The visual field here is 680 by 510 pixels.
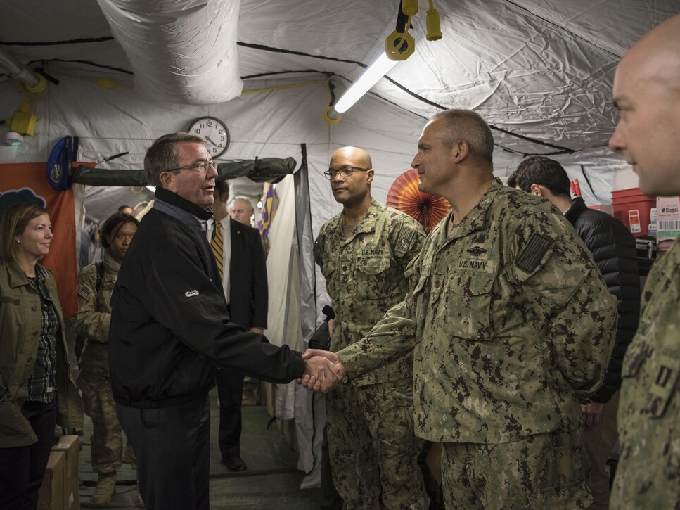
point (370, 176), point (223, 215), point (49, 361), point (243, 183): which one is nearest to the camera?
point (49, 361)

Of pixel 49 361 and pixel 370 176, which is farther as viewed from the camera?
pixel 370 176

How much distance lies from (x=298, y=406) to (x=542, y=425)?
8.65 feet

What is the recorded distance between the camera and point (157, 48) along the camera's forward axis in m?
2.38

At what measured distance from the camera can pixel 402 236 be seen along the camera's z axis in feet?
10.6

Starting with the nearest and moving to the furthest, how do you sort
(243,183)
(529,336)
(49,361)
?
(529,336)
(49,361)
(243,183)

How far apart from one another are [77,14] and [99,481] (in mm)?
2928

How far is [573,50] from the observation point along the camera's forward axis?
254 centimetres

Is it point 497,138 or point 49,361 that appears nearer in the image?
point 49,361

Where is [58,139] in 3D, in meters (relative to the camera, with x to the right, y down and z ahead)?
(-2.09, -0.86, 4.05)

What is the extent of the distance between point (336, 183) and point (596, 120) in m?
1.71

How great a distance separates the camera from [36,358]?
280 centimetres

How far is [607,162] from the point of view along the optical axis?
181 inches

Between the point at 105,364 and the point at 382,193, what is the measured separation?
2.39 meters

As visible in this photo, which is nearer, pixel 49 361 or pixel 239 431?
pixel 49 361

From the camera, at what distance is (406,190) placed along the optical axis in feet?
12.7

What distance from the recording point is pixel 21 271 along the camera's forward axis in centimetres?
277

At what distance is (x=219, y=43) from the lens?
2.50m

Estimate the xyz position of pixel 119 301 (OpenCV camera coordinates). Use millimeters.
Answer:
(-864, 182, 2148)

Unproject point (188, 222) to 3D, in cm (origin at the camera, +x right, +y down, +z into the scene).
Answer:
(-62, -13, 226)

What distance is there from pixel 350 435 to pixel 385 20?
2.32 meters

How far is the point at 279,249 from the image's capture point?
16.4ft

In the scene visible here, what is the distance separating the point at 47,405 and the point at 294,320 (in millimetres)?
2007
